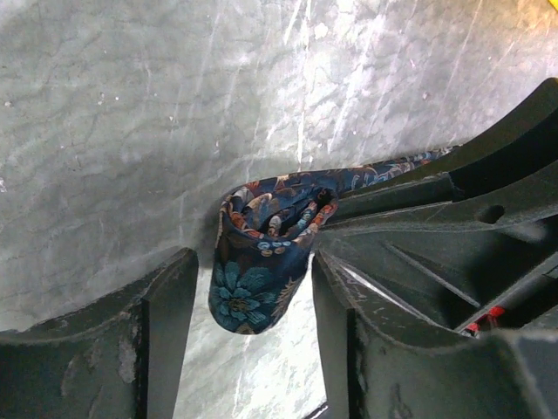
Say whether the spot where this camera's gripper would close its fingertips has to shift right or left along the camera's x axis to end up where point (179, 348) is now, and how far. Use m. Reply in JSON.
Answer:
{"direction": "left", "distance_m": 0.022}

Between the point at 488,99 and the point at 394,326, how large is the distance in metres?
0.32

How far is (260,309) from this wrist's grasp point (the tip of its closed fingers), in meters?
0.02

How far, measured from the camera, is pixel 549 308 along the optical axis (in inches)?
5.81

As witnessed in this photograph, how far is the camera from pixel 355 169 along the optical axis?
20.7cm

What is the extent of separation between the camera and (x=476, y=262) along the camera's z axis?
161mm

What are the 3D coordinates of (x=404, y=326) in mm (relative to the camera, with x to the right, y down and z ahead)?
(25, 23, 76)

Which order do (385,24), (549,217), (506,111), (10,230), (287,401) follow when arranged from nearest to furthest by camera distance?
(10,230)
(549,217)
(385,24)
(287,401)
(506,111)

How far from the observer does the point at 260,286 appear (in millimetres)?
146

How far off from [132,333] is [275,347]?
15.8cm

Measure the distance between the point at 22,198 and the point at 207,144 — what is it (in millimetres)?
67

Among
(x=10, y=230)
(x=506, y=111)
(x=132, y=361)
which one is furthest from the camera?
(x=506, y=111)

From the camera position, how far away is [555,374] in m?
0.03

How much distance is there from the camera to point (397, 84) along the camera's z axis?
22.8 centimetres

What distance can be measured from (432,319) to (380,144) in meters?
0.11

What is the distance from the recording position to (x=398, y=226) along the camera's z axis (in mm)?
159

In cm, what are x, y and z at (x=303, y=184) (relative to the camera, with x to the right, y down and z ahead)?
(1.1, -1.1, 17.4)

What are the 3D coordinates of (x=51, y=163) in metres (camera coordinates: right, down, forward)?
(-0.071, -0.014, 0.115)

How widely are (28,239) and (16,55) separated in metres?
0.06

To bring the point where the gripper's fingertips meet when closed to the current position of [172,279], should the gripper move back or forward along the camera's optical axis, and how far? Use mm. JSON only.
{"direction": "back", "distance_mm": 38}

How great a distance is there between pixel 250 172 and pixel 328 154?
5.3cm

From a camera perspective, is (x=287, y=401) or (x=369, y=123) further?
(x=287, y=401)

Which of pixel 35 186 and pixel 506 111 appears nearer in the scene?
pixel 35 186

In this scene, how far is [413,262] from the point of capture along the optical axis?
16.5cm

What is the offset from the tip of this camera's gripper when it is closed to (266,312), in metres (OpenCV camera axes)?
(0.005, 0.024, 0.004)

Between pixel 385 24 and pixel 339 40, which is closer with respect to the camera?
pixel 339 40

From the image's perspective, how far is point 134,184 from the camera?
0.14 metres
